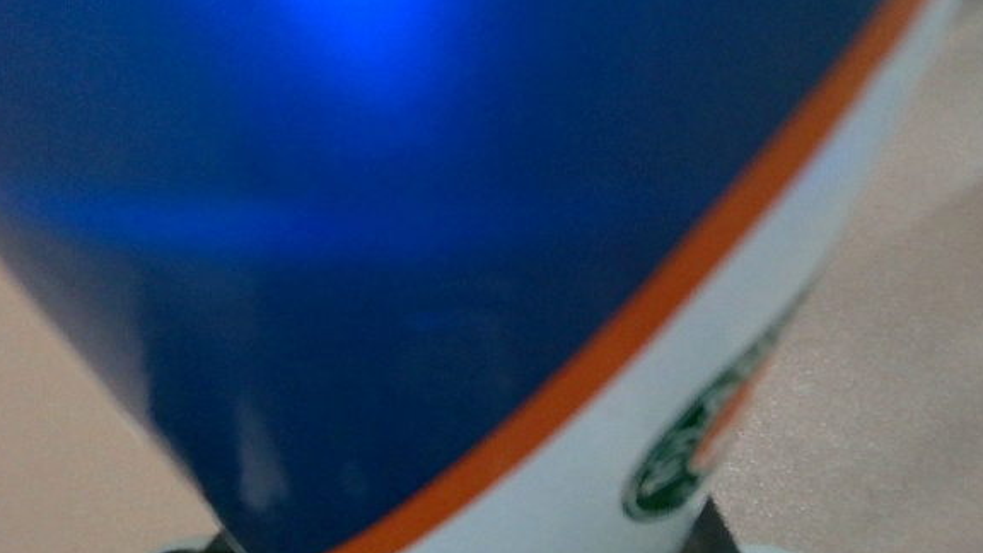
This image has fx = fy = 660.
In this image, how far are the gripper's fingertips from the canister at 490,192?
roughly 109 mm

